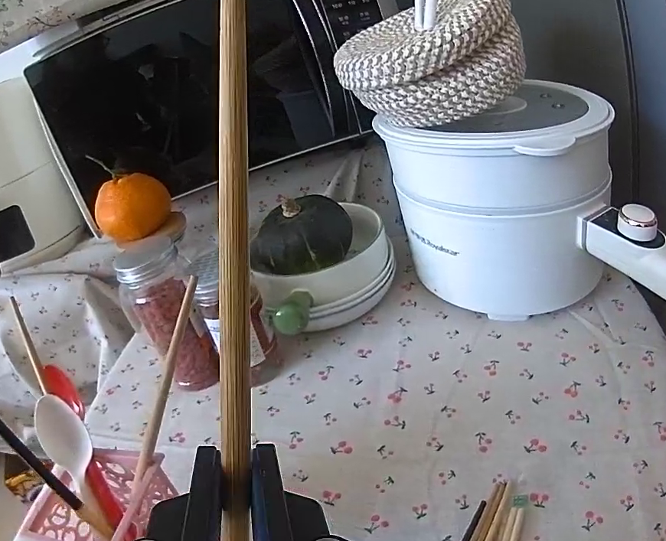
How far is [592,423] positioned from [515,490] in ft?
0.286

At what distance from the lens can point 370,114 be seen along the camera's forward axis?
605mm

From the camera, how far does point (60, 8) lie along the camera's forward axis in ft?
1.316

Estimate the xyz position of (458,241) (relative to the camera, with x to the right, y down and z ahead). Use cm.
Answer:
(10.9, -2.7, 39.9)

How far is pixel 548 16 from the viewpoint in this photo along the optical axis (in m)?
0.484

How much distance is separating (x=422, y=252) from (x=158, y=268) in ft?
0.799

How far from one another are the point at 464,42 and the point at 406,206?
170 millimetres

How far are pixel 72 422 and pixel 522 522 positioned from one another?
0.296 m

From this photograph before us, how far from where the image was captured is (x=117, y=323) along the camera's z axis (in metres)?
0.614

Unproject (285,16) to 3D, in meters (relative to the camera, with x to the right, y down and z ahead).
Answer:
(-0.043, -0.315, 0.522)

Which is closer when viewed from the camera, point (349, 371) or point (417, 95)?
point (417, 95)

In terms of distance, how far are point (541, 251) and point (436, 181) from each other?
0.346 feet

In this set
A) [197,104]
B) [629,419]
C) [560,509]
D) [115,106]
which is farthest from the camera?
[197,104]

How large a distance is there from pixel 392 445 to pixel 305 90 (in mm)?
441

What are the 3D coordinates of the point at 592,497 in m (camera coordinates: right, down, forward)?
(0.185, 0.141, 0.260)

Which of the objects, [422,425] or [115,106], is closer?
[422,425]

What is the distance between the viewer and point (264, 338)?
0.413 m

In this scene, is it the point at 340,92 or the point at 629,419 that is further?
the point at 340,92

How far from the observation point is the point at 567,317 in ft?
1.357

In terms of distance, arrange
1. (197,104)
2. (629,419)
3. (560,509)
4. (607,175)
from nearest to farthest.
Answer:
(560,509) → (629,419) → (607,175) → (197,104)

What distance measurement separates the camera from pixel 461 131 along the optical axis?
372 millimetres

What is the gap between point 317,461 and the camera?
0.340 metres

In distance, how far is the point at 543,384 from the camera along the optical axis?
0.356 meters
